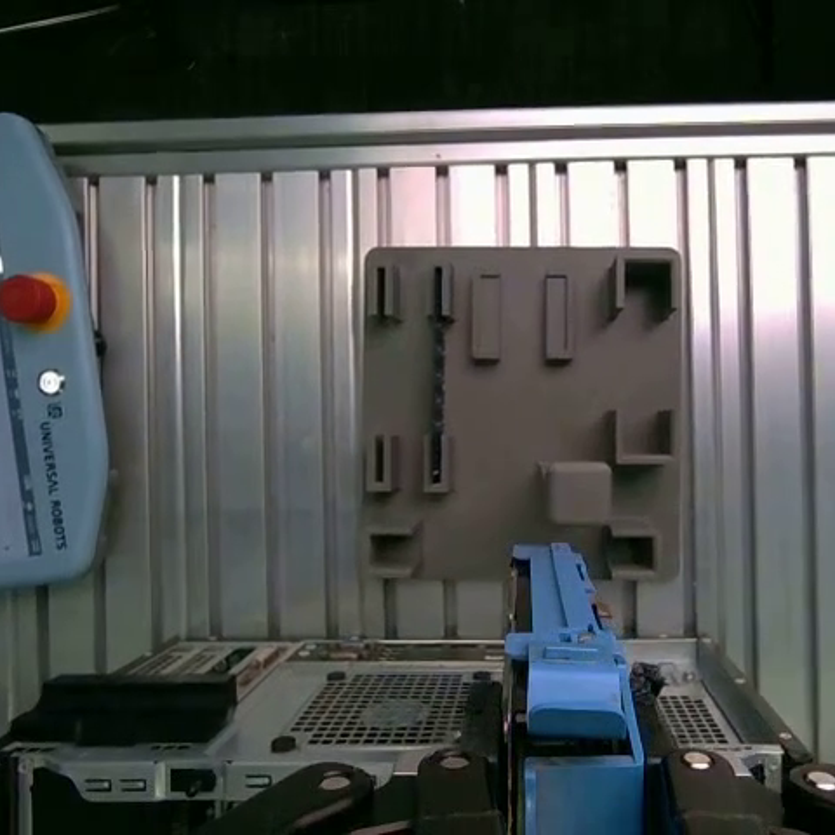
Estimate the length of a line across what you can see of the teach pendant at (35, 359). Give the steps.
True size ~ 28.5 cm
Opposite edges: (35, 126), (35, 585)
Size in pixels = 585 - 126 = 459 px
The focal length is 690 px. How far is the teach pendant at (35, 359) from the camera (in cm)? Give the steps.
Depth = focal length * true size / size in pixels = 690 * 28.5 / 459 = 42.8 cm
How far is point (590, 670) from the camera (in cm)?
13.7
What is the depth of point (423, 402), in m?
0.445
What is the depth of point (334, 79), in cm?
127.7
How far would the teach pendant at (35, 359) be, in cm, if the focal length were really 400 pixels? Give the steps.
Depth = focal length * true size / size in pixels = 400 * 28.5 / 459 = 24.8 cm
